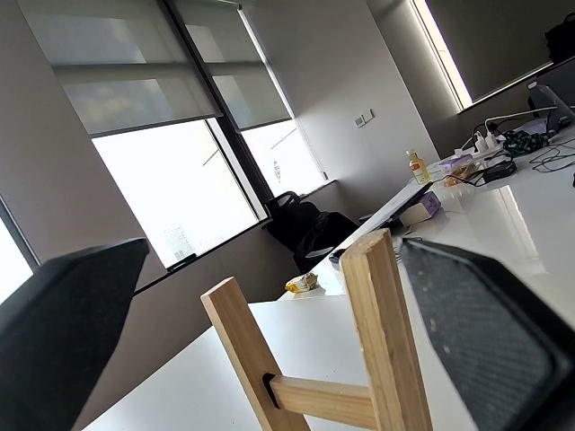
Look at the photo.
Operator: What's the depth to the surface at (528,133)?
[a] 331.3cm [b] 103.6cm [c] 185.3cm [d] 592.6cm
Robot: b
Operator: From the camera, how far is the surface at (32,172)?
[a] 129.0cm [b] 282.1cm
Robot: a
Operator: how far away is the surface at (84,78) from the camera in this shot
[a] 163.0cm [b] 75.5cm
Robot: a
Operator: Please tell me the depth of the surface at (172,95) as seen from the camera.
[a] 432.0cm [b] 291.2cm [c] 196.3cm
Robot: c
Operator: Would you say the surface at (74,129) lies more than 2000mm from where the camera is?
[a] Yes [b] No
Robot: b
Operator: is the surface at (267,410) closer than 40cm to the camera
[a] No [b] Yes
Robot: b
